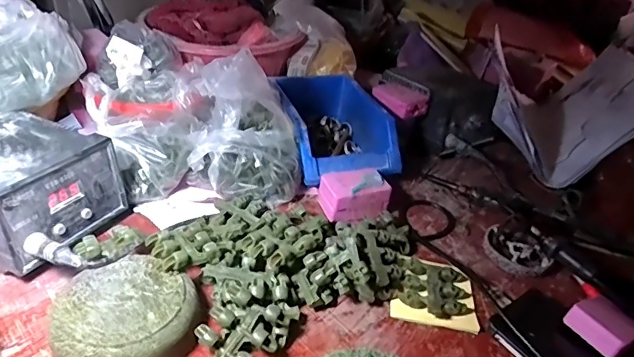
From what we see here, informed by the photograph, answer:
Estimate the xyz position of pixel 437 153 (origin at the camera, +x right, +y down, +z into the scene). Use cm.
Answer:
(16.2, -3.4, 62.9)

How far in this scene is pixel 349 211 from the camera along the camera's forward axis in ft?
1.647

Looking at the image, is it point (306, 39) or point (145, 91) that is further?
point (306, 39)

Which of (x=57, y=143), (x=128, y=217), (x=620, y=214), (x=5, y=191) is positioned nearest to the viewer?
(x=5, y=191)

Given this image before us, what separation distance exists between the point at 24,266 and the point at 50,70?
8.21 inches

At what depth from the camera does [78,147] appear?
40.6cm

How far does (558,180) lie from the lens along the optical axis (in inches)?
24.80

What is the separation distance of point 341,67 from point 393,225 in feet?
0.926

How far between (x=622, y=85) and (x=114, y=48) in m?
0.631

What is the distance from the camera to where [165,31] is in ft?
2.211

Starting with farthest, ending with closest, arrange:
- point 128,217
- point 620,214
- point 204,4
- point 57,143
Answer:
point 204,4, point 620,214, point 128,217, point 57,143

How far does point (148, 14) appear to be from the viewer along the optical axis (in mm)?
687

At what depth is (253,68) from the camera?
1.583 ft

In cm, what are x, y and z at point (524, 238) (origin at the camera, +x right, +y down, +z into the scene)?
(21.8, 6.3, 49.0)

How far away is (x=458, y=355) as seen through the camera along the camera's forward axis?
1.245 feet

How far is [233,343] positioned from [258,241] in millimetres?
101

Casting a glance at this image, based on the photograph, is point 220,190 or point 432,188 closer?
point 220,190

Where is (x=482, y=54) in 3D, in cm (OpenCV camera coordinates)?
(29.5, -22.0, 83.3)

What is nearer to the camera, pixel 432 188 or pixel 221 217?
pixel 221 217

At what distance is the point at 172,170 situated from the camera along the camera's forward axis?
0.490 m

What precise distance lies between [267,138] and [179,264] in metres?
0.168

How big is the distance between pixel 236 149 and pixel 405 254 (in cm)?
20.3

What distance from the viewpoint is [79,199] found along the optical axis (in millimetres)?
416
